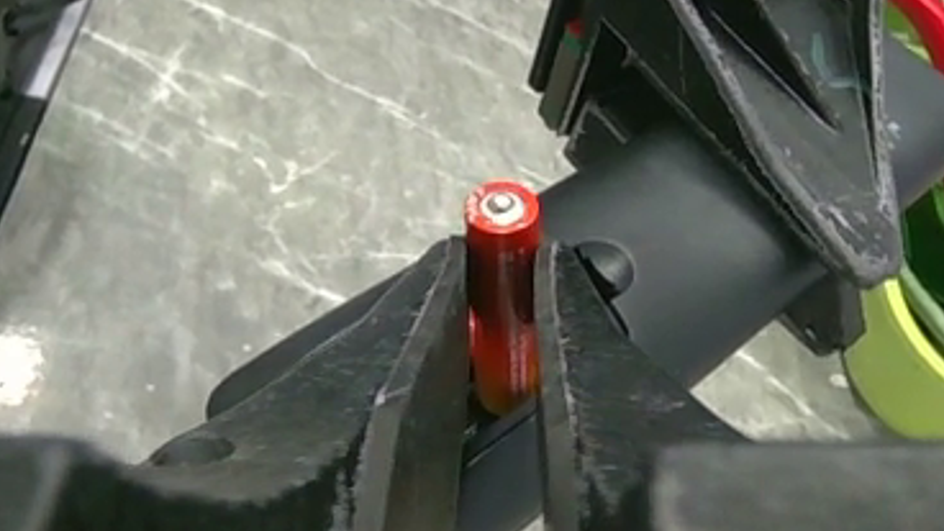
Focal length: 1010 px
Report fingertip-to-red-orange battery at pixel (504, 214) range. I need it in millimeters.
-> 13 mm
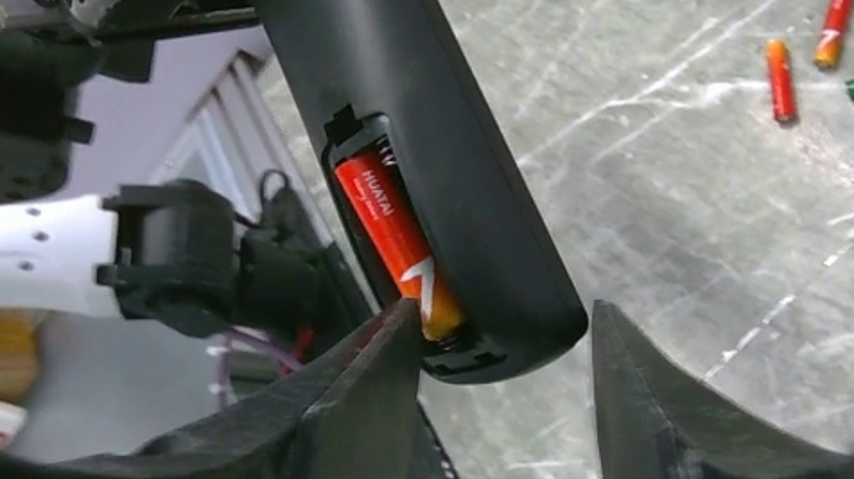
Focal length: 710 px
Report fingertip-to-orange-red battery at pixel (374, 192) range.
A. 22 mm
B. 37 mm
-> B.
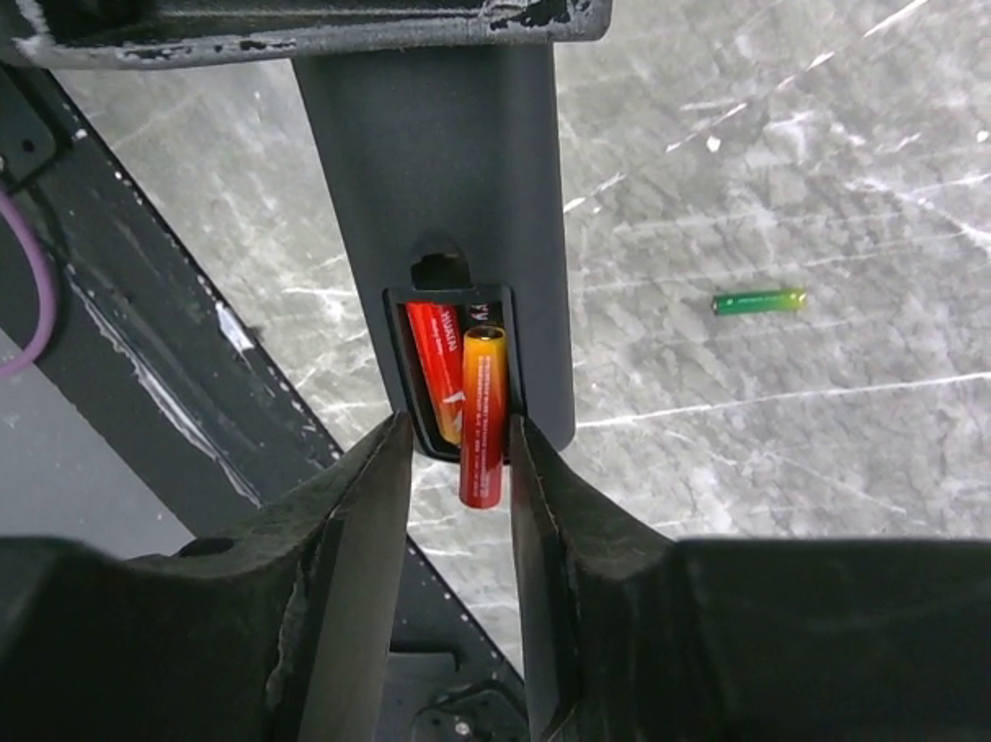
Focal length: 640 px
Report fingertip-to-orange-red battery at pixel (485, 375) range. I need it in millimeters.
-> 17 mm
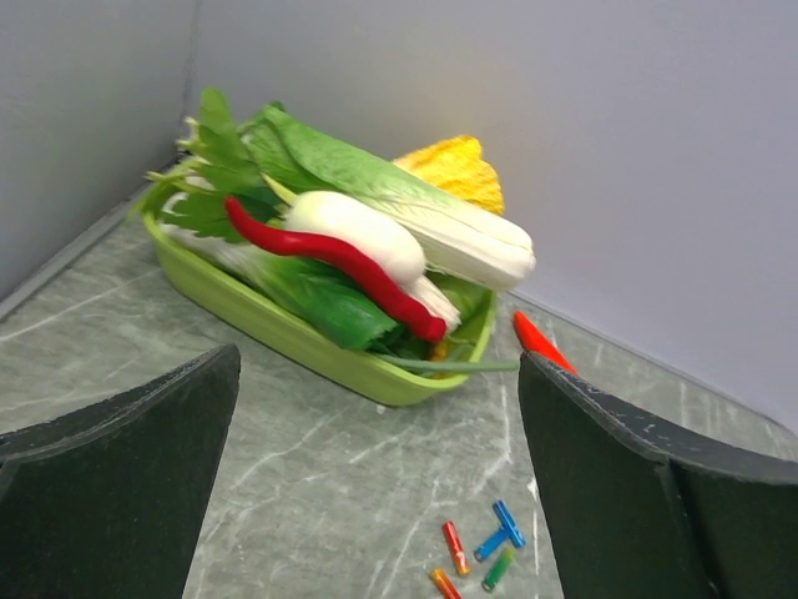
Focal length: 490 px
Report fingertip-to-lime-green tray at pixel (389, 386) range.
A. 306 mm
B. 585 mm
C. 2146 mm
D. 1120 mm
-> A.
